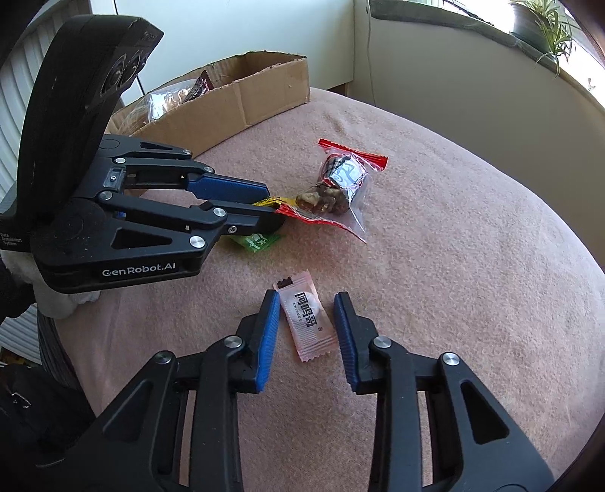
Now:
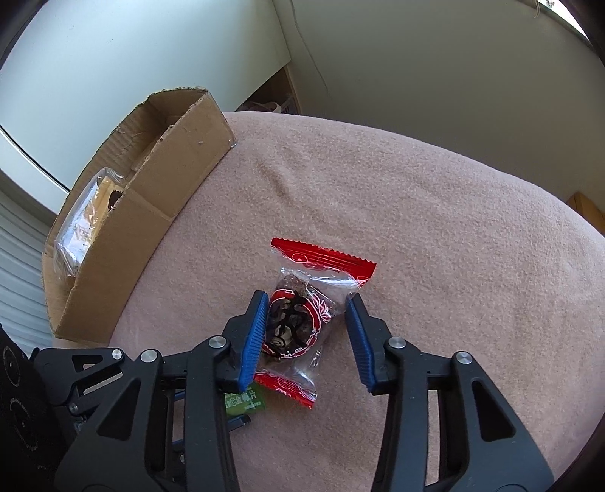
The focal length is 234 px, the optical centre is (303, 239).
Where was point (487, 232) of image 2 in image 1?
[479, 188]
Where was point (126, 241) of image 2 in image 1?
[211, 117]
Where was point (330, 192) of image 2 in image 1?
[372, 138]
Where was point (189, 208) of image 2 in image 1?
[262, 124]
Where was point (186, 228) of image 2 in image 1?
[257, 134]
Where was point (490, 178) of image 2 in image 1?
[486, 166]
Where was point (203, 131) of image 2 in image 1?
[294, 80]
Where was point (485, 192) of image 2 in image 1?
[480, 170]
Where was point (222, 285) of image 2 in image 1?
[279, 164]
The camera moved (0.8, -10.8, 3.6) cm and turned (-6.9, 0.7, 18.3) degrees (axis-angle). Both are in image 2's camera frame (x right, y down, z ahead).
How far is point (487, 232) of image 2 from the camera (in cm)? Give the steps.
In image 1: (479, 188)
Lens distortion: too large to triangulate
Depth ≈ 12.1 cm
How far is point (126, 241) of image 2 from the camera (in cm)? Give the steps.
In image 1: (211, 117)
Lens distortion: too large to triangulate
Depth ≈ 14.2 cm
